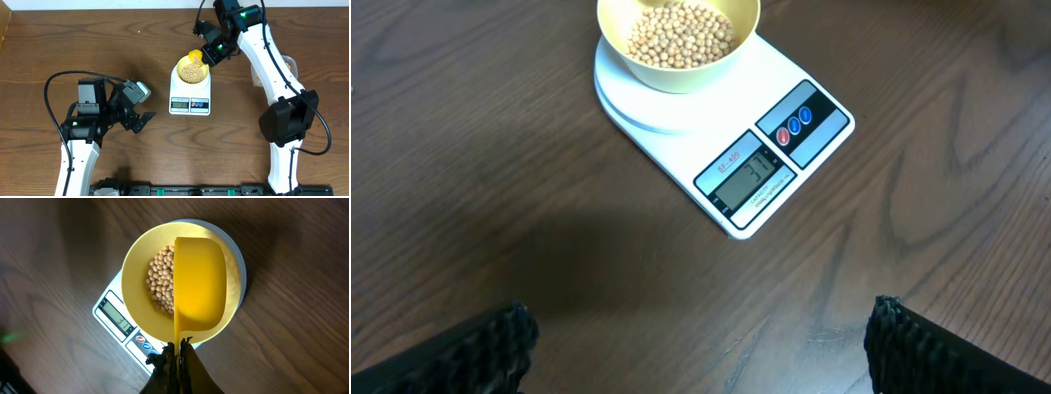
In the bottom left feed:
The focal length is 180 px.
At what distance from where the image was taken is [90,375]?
32.2cm

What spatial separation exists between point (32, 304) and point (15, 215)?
161mm

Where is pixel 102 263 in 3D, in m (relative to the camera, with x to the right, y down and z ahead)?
(-0.111, -0.050, 0.281)

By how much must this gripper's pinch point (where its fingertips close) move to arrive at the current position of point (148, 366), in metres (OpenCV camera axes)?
(-0.037, 0.074, 0.173)

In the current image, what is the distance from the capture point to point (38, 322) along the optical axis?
337 millimetres

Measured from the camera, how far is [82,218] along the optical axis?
0.278 meters

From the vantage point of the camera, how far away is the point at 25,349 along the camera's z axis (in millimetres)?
357

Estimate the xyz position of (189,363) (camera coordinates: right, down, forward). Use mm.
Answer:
(7, 27, 71)

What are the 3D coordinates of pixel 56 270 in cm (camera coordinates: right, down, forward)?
(-20.4, -4.4, 30.7)

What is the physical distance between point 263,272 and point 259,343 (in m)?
0.095

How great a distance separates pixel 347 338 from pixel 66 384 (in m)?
0.453

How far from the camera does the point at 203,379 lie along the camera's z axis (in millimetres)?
62

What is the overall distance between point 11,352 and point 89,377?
0.194 metres

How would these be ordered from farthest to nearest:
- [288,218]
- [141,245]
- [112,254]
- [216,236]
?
[112,254], [288,218], [141,245], [216,236]

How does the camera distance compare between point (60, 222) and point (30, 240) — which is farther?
point (30, 240)

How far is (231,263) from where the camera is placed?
0.158 meters

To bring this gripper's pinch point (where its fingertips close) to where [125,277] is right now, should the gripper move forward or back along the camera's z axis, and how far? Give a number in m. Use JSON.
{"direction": "forward", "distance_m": 0.092}

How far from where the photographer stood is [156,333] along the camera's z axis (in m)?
0.187

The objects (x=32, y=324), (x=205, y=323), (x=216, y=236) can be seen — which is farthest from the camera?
(x=32, y=324)

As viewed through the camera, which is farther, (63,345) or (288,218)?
(63,345)

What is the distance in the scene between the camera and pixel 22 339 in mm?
355

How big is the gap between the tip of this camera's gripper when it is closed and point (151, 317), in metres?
0.110

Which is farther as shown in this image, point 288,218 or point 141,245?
point 288,218

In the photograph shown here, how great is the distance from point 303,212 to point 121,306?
0.260 m

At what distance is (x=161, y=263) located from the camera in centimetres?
20.2

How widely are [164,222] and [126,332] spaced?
0.557ft

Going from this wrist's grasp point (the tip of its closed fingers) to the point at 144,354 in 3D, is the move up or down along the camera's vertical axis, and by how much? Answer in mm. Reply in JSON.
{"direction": "down", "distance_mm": 55}
